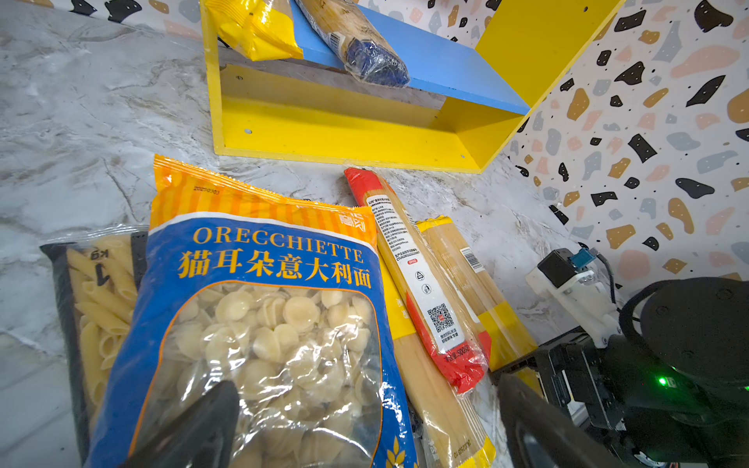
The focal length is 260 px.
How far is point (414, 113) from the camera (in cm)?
60.1
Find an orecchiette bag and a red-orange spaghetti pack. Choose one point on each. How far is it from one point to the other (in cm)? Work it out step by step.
Orecchiette bag: pixel (261, 306), depth ≈ 16.0 cm
Red-orange spaghetti pack: pixel (446, 325), depth ≈ 27.7 cm
Gap across the image ≈ 15.2 cm
Depth gap = 27.7 − 16.0 = 11.7 cm
Distance = √(gap across the image² + depth gap²) = √(15.2² + 11.7²) = 19.2 cm
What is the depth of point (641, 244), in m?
0.547
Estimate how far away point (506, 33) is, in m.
0.499
